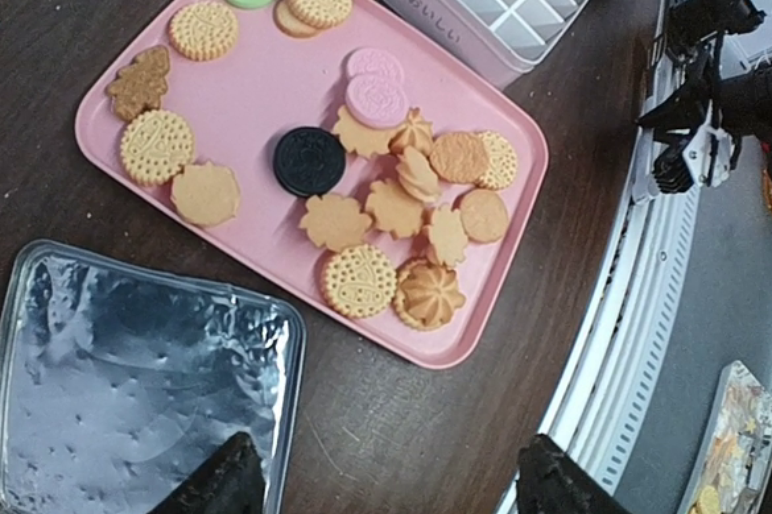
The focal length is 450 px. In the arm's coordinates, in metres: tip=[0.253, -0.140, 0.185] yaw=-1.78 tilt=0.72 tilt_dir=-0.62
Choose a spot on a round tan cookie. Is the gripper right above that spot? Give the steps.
Round tan cookie: at (159, 142)
Going straight down, the gripper lands at: (293, 377)
Error right in the picture: about -0.092 m
Error up in the picture: about 0.134 m
Picture right, in the arm's axes = (cos(yaw), sin(yaw)) = (cos(-1.78), sin(-1.78)) = (-0.208, -0.978)
Picture up, in the arm's axes = (-sin(yaw), cos(yaw)) = (0.978, -0.208)
Move = error right * picture right + error up * picture up = -0.092 * (-0.208, -0.978) + 0.134 * (0.978, -0.208) = (0.150, 0.062) m
Target = tip + move = (0.253, -0.140) + (0.150, 0.062) = (0.403, -0.078) m
Length of the move = sqrt(0.150^2 + 0.062^2) = 0.162 m
Lined up (within 0.02 m)? 0.162 >= 0.02, so no
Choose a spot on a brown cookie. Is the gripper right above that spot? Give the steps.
Brown cookie: at (458, 156)
Going straight down, the gripper lands at: (293, 377)
Error right in the picture: about 0.110 m
Error up in the picture: about 0.153 m
Picture right, in the arm's axes = (cos(yaw), sin(yaw)) = (cos(-1.78), sin(-1.78)) = (-0.208, -0.978)
Picture up, in the arm's axes = (-sin(yaw), cos(yaw)) = (0.978, -0.208)
Move = error right * picture right + error up * picture up = 0.110 * (-0.208, -0.978) + 0.153 * (0.978, -0.208) = (0.127, -0.139) m
Target = tip + move = (0.253, -0.140) + (0.127, -0.139) = (0.380, -0.279) m
Length of the move = sqrt(0.127^2 + (-0.139)^2) = 0.188 m
Lined up (within 0.02 m)? 0.188 >= 0.02, so no
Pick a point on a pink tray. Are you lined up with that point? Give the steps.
Pink tray: at (279, 83)
Going straight down, the gripper lands at: (293, 377)
Error right in the picture: about -0.021 m
Error up in the picture: about 0.191 m
Picture right, in the arm's axes = (cos(yaw), sin(yaw)) = (cos(-1.78), sin(-1.78)) = (-0.208, -0.978)
Picture up, in the arm's axes = (-sin(yaw), cos(yaw)) = (0.978, -0.208)
Move = error right * picture right + error up * picture up = -0.021 * (-0.208, -0.978) + 0.191 * (0.978, -0.208) = (0.191, -0.019) m
Target = tip + move = (0.253, -0.140) + (0.191, -0.019) = (0.444, -0.159) m
Length of the move = sqrt(0.191^2 + (-0.019)^2) = 0.192 m
Lined up (within 0.02 m)? 0.192 >= 0.02, so no
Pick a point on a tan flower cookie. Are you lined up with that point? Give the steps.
Tan flower cookie: at (396, 212)
Going straight down, the gripper lands at: (293, 377)
Error right in the picture: about 0.060 m
Error up in the picture: about 0.104 m
Picture right, in the arm's axes = (cos(yaw), sin(yaw)) = (cos(-1.78), sin(-1.78)) = (-0.208, -0.978)
Picture up, in the arm's axes = (-sin(yaw), cos(yaw)) = (0.978, -0.208)
Move = error right * picture right + error up * picture up = 0.060 * (-0.208, -0.978) + 0.104 * (0.978, -0.208) = (0.089, -0.080) m
Target = tip + move = (0.253, -0.140) + (0.089, -0.080) = (0.342, -0.220) m
Length of the move = sqrt(0.089^2 + (-0.080)^2) = 0.120 m
Lined up (within 0.02 m)? 0.120 >= 0.02, so no
